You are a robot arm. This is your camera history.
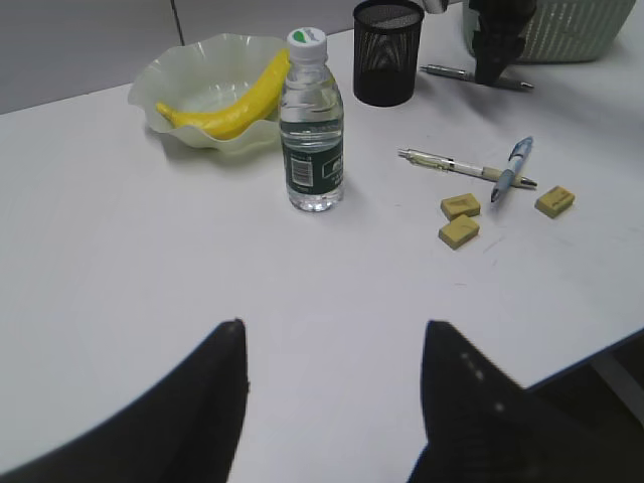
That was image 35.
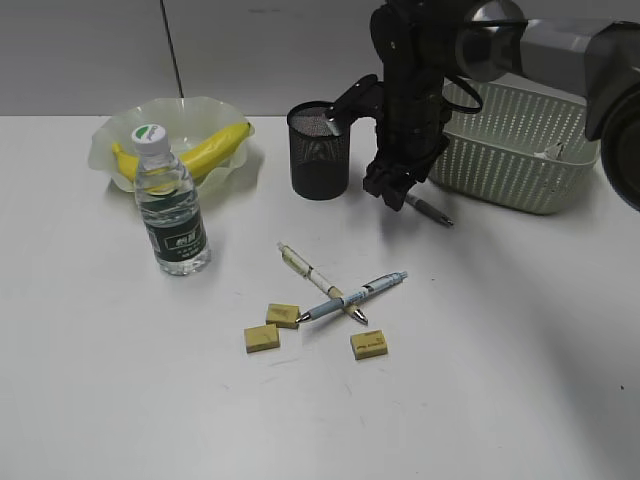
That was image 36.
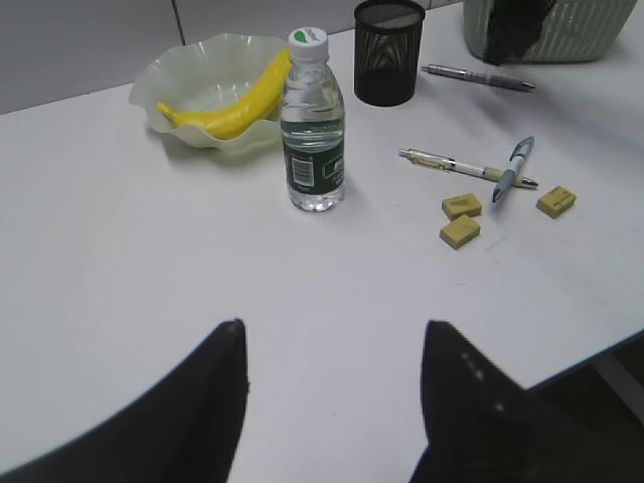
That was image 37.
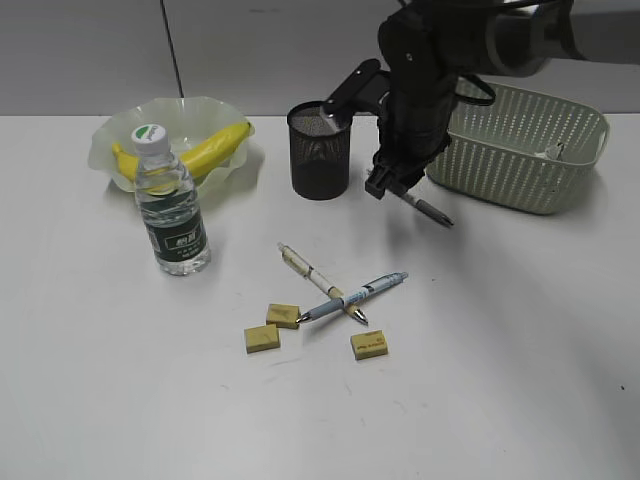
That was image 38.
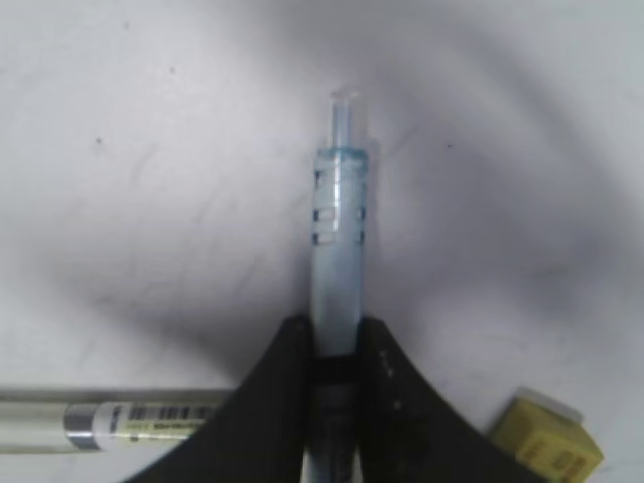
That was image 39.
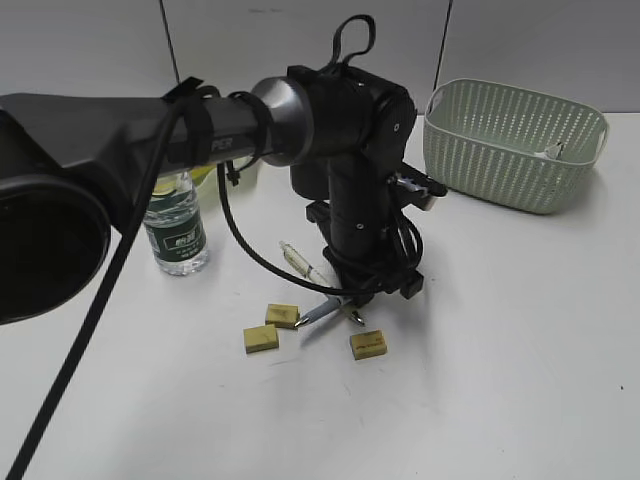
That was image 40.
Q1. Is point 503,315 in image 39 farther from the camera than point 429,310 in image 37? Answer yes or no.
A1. no

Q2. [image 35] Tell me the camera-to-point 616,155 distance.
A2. approx. 537 millimeters

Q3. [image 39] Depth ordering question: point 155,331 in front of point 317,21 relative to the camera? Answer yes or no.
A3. no

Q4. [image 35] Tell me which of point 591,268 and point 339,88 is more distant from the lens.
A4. point 339,88

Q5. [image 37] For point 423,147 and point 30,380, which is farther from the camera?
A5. point 423,147

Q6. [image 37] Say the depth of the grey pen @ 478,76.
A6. approx. 648 millimeters

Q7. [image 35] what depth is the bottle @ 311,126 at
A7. approx. 422 millimeters

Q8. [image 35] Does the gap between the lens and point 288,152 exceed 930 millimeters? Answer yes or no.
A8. no

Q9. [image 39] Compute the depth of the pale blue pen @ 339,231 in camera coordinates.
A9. approx. 105 millimeters

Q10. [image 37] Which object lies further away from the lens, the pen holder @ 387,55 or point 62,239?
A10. the pen holder @ 387,55

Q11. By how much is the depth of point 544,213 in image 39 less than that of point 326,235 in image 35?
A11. 357 millimeters

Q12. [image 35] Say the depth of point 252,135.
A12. approx. 535 millimeters

